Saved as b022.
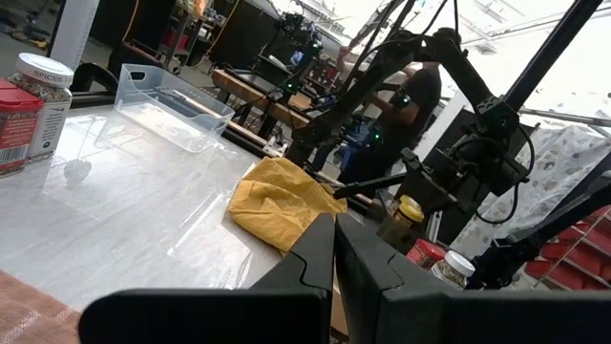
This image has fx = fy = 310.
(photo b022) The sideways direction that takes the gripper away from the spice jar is right.
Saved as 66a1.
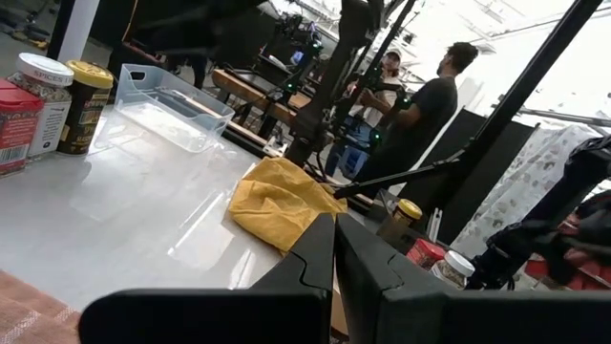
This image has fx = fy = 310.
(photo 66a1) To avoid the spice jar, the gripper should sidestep right.
